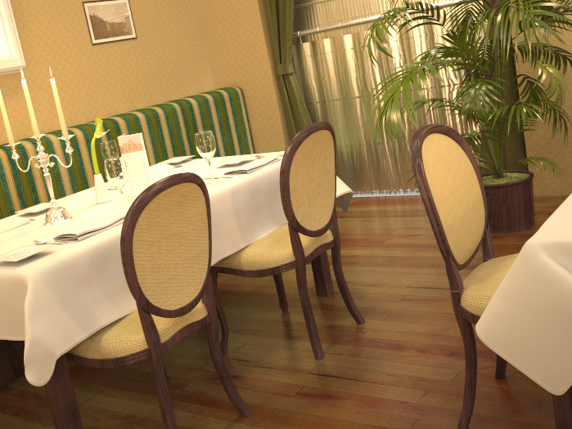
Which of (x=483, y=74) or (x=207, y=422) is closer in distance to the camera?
(x=207, y=422)

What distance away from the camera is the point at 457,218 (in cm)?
229

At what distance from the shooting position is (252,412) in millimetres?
2706

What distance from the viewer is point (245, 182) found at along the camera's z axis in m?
3.14

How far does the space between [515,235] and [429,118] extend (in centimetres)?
142

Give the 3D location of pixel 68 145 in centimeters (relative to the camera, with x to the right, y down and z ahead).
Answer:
(-86, -28, 282)

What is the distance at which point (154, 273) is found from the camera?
91.2 inches

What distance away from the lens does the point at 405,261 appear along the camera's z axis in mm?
4045

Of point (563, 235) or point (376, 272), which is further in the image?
point (376, 272)

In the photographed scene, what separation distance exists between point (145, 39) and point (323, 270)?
250 cm

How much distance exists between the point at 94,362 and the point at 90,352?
35 mm

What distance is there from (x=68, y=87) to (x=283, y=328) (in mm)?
2313

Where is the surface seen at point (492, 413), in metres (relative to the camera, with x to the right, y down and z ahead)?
(0.67, 0.65, 2.43)

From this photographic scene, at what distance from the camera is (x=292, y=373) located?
9.70 feet

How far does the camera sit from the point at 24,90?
2841 mm

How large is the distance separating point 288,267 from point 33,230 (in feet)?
3.42

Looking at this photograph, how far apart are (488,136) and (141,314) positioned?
2.47 metres

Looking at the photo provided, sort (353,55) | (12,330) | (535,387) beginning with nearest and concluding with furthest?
(12,330) < (535,387) < (353,55)

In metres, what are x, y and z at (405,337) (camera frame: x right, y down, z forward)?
(0.50, 0.51, 3.11)

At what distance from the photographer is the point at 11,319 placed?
2.35 metres

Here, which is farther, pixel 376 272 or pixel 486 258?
pixel 376 272

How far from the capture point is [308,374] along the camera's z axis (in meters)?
2.93

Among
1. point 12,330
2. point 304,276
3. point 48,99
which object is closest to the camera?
point 12,330
